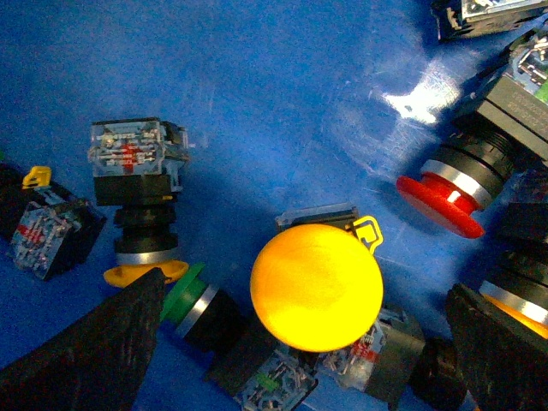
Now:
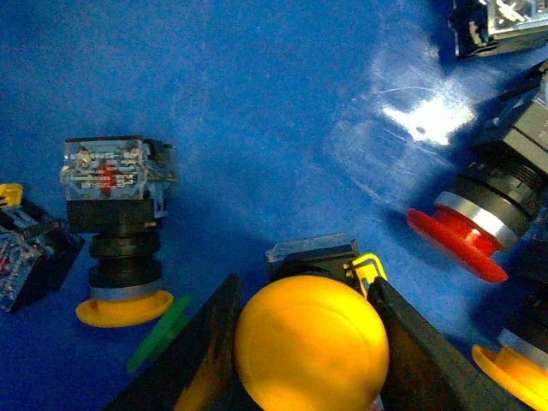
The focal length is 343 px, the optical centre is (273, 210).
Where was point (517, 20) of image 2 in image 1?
[487, 5]
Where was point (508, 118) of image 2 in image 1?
[482, 92]
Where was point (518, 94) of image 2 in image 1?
[492, 71]
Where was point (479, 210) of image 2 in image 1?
[459, 173]
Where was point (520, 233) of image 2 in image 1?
[494, 194]
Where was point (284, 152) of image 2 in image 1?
[286, 132]
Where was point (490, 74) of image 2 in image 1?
[469, 55]
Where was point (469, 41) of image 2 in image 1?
[448, 25]
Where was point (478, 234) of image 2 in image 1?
[458, 195]
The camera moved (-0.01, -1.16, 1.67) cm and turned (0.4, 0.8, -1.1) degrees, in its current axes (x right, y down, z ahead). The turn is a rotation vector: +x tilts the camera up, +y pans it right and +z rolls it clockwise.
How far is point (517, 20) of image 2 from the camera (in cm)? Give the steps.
In image 1: (487, 5)
Lens distortion: small
Corrected for the turn = (487, 5) rotated by (-0.4, -0.8, 1.1) degrees = (483, 14)
Disparity in x = 483 - 517 = -34 px
Pixels from centre = 483 - 273 = 210 px
Depth = (focal length * move right - pixels from centre * move ahead) / disparity = (343 * (-0.01) - 210 * 1.67) / (-34) = (-3.43 - 350.7) / (-34) = -354.13 / (-34) = 10.4 cm
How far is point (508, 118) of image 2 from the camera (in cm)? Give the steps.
In image 1: (482, 92)
Lens distortion: small
Corrected for the turn = (482, 92) rotated by (-0.4, -0.8, 1.1) degrees = (477, 100)
Disparity in x = 477 - 508 = -31 px
Pixels from centre = 477 - 273 = 204 px
Depth = (focal length * move right - pixels from centre * move ahead) / disparity = (343 * (-0.01) - 204 * 1.67) / (-31) = (-3.43 - 340.68) / (-31) = -344.11 / (-31) = 11.1 cm
